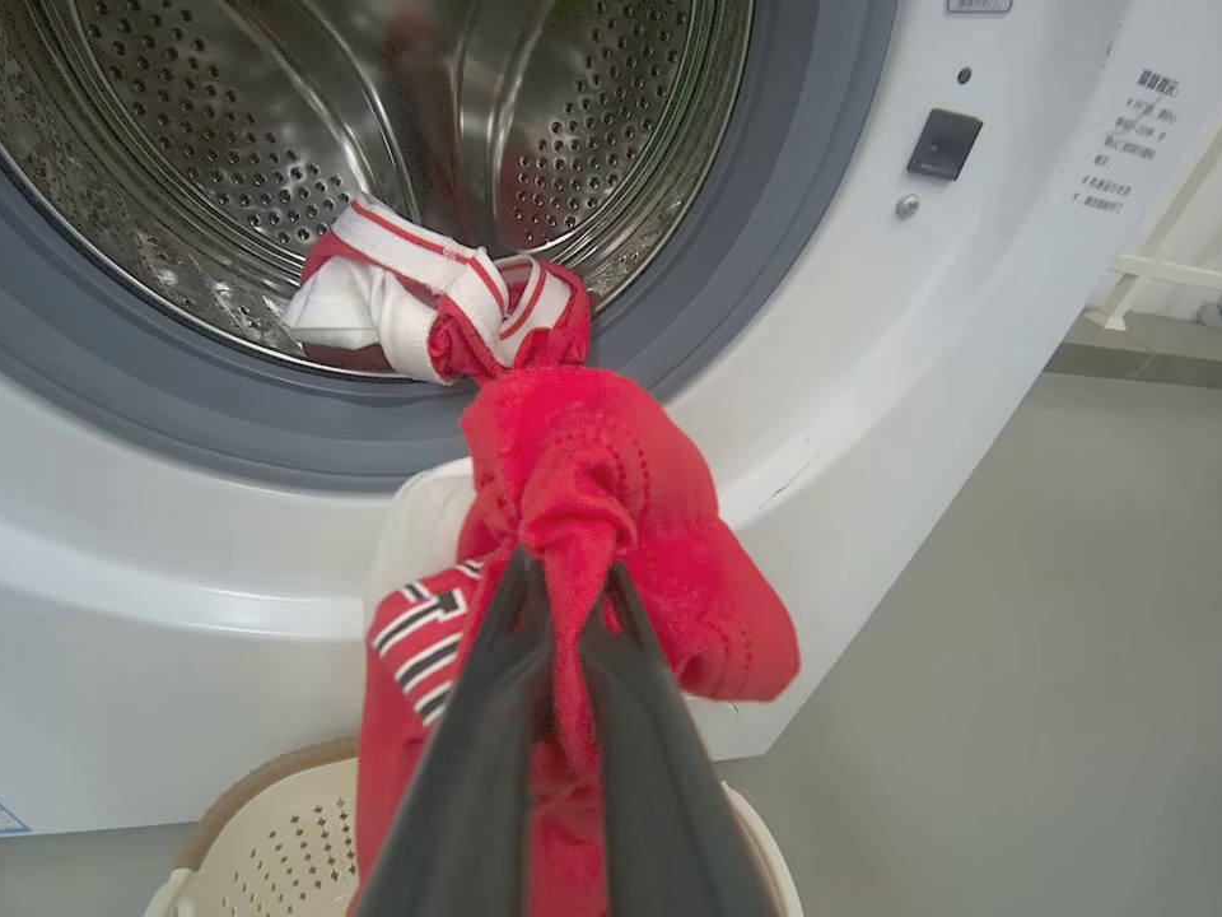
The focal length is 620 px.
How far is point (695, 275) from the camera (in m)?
0.253
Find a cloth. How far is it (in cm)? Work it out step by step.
Pixel: (475, 316)
Opposite edges: (418, 379), (466, 247)
Size in the image = √((466 - 418)² + (379 - 247)²) = 140 px
Real size ≈ 6.2 cm
Depth = focal length × real size / size in the image = 620 × 6.2 / 140 = 27.5 cm
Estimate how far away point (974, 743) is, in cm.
59.2
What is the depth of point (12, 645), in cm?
26.6
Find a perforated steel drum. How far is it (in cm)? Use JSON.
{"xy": [192, 122], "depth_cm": 47.4}
